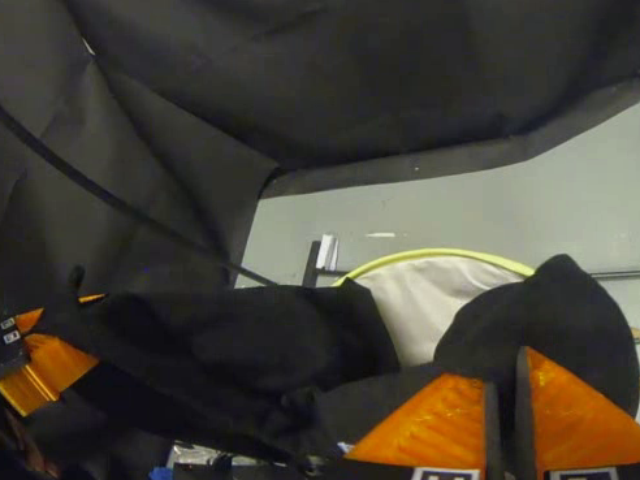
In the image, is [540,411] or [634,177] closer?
[540,411]

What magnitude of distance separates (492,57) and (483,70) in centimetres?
4.2

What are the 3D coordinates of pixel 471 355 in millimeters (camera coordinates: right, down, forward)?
(47, 46, 130)

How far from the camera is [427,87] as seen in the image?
852mm

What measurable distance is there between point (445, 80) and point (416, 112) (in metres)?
0.125

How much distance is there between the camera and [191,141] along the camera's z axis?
1063 mm

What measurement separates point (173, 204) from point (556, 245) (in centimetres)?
92.5

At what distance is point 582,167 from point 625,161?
0.109m

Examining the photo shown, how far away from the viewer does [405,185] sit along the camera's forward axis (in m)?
1.041

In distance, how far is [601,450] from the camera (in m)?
0.070

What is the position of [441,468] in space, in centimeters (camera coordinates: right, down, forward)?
(1.9, 5.7, 7.7)

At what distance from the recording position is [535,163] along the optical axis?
2.909ft

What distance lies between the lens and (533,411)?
94 mm

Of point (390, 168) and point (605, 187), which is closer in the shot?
point (605, 187)

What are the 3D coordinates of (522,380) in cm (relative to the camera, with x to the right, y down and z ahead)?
(5.5, 5.0, 10.9)

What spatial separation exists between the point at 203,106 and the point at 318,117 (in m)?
0.317

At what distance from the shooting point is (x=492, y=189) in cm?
91.4

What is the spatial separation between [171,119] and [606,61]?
1115 millimetres

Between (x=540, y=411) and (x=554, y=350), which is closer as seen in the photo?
(x=540, y=411)

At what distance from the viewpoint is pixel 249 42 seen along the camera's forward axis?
0.832 metres

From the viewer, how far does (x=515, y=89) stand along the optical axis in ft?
2.645

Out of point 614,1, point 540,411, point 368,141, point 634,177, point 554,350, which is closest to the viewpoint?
point 540,411

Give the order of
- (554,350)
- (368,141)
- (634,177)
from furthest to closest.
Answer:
(368,141) > (634,177) > (554,350)
